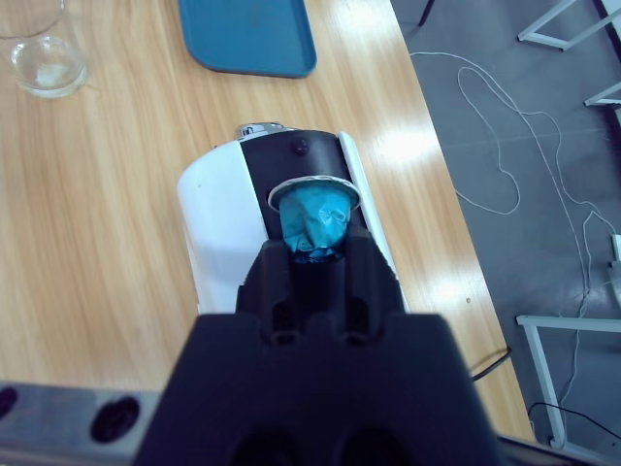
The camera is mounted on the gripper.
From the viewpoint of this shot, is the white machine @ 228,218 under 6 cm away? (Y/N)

N

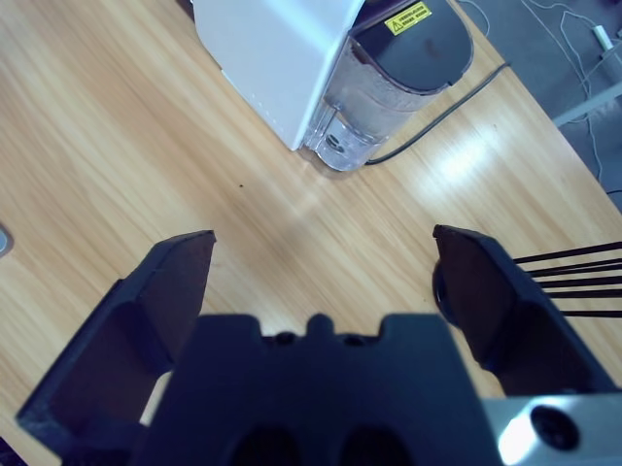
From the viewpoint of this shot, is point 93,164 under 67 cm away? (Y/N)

Y

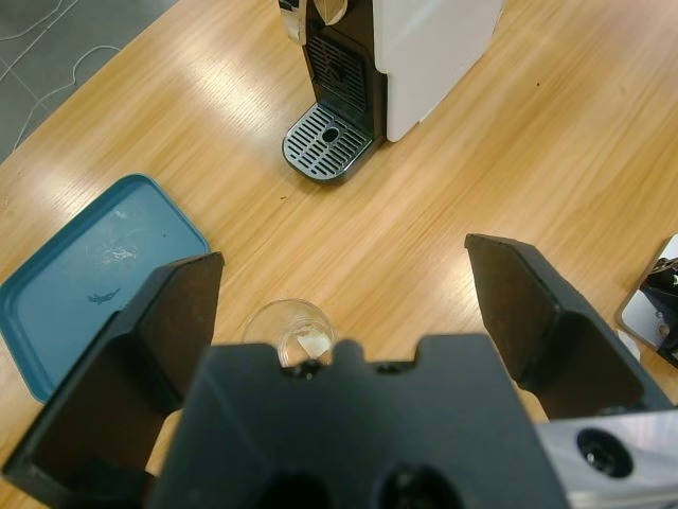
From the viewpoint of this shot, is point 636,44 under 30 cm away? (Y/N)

N

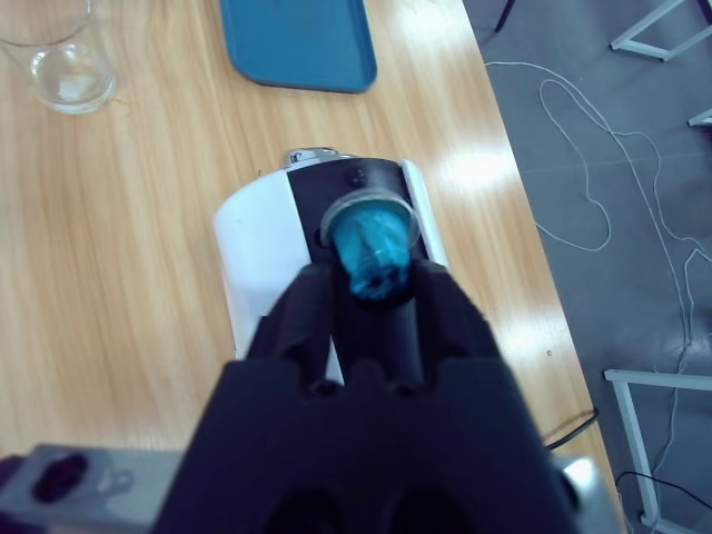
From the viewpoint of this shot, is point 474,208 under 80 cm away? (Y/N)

Y

